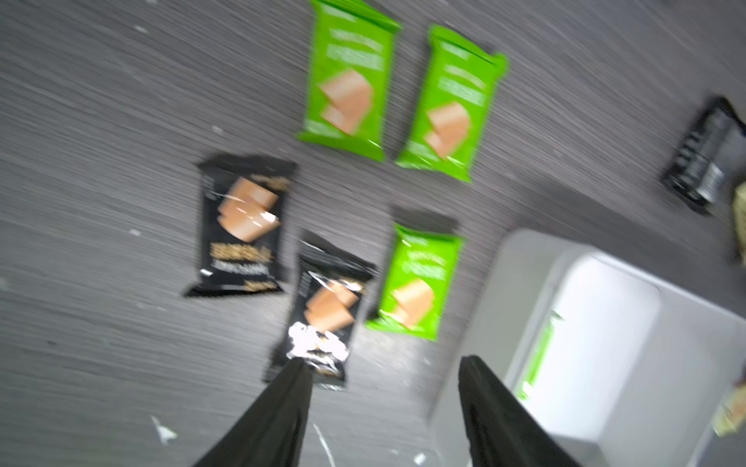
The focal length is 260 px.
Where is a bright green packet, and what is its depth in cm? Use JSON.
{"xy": [426, 253], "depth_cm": 17.5}
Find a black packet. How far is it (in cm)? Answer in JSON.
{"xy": [244, 182], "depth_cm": 14.4}
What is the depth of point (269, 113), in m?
0.155
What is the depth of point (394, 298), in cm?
17.8
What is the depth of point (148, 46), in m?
0.137
